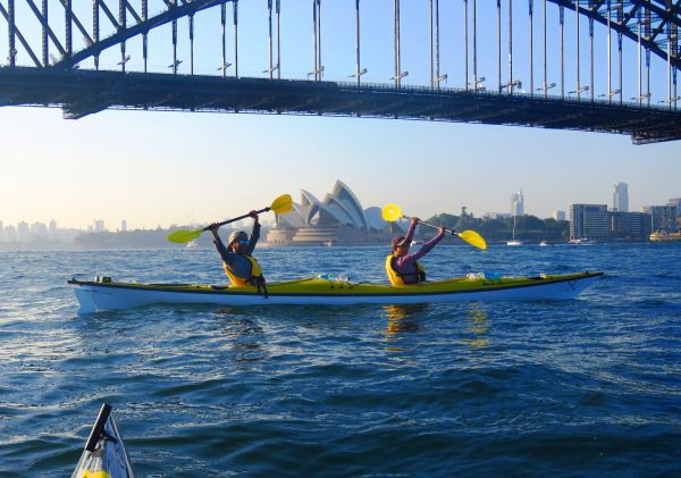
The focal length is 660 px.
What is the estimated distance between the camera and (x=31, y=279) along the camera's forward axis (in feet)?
74.7

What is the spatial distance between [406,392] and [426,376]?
603 millimetres

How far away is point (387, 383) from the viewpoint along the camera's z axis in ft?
19.4

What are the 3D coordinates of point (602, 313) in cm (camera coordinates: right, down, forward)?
(432, 124, 1091)

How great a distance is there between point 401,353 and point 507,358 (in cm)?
115

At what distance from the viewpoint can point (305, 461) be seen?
13.3 feet

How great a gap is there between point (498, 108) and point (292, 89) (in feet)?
47.5

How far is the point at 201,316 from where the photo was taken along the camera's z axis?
10.7 metres

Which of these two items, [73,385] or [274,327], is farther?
[274,327]

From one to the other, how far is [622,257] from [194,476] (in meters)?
38.9

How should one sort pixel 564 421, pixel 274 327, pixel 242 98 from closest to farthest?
1. pixel 564 421
2. pixel 274 327
3. pixel 242 98

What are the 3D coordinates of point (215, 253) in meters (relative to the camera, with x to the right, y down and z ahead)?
(-11.83, 1.39, 62.41)

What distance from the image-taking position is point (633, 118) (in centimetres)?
4812

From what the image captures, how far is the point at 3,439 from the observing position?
444 centimetres

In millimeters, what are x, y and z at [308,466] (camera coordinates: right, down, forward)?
(-195, 1371, 3994)

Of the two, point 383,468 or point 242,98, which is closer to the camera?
point 383,468

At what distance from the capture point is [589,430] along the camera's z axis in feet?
14.9

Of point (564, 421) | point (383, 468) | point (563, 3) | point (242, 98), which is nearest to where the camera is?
point (383, 468)

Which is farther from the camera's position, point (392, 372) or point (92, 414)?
point (392, 372)

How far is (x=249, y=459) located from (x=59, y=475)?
1.10 metres

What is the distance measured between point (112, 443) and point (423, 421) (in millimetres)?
2360

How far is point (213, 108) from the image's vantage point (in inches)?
1603

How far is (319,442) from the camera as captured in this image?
171 inches
